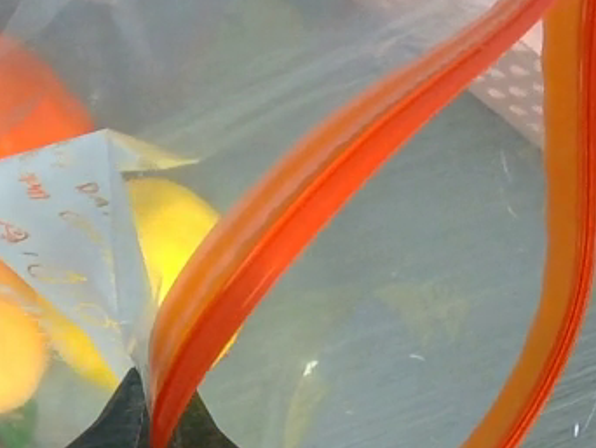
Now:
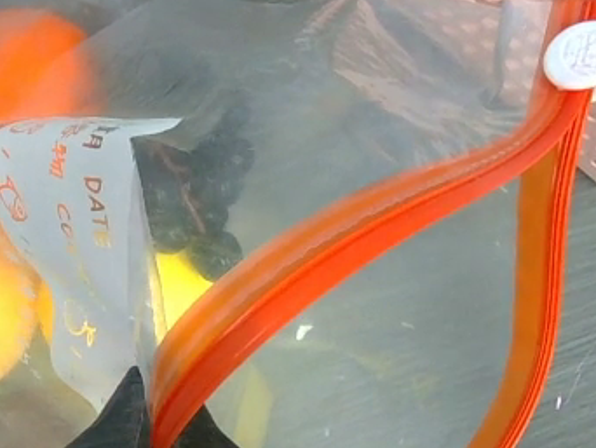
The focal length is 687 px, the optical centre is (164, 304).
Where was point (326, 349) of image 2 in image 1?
[337, 384]
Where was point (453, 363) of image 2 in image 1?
[466, 393]
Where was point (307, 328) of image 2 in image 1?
[316, 363]
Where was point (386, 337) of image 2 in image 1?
[394, 370]
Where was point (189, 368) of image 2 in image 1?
moved
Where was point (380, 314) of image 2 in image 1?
[389, 347]
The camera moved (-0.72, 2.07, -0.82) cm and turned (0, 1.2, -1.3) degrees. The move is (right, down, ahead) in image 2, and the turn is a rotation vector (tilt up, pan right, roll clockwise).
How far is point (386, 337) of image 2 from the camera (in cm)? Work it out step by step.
Match in image 1: (394, 370)
Lens distortion: small
With the camera's turn undone = (394, 370) rotated by (0, -1.2, 1.3) degrees = (377, 375)
Shift in y = 375 - 337 = 38 px
Pixels from centre = 375 - 304 = 71 px
Depth = (focal length * move down - pixels from centre * move ahead) / shift = (687 * 2.07 - 71 * (-0.82)) / 38 = (1422.09 - (-58.22)) / 38 = 1480.31 / 38 = 39.0 cm
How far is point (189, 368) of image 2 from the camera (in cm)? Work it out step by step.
Match in image 1: it moved, so can't triangulate
Depth: about 10.8 cm
